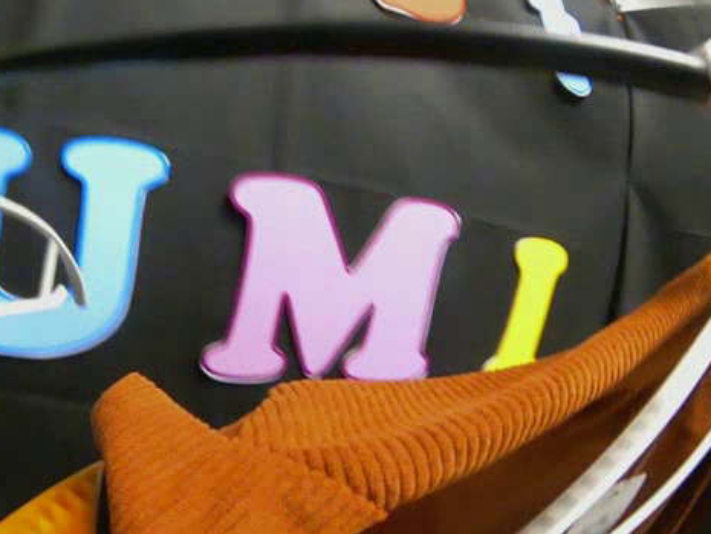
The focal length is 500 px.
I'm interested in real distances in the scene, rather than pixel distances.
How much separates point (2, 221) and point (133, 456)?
0.516m

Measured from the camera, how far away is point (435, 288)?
765 mm

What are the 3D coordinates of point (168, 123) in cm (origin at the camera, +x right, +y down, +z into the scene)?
(-22.5, -20.8, 56.0)

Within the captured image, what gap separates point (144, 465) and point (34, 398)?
0.525 metres

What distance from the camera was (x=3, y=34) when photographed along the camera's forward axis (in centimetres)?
44.3

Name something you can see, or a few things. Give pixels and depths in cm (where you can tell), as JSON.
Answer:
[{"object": "black rail", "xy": [297, 43], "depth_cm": 16.8}, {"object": "orange sweater", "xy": [373, 446]}]

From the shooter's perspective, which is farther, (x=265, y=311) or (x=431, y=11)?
(x=431, y=11)

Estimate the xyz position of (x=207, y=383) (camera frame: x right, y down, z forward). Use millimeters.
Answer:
(-183, 173, 601)

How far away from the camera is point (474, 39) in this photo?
15.8 cm

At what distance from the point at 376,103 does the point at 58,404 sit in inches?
25.66

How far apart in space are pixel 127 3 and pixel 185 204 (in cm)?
33.3

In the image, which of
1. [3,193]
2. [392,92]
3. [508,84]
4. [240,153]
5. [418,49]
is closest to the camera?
[418,49]

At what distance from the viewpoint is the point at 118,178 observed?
0.521m

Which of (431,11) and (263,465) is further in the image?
(431,11)

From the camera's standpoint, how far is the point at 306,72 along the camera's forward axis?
0.652 meters

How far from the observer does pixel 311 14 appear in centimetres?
65.5

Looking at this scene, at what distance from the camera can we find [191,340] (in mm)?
587

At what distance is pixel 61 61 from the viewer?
0.187 meters
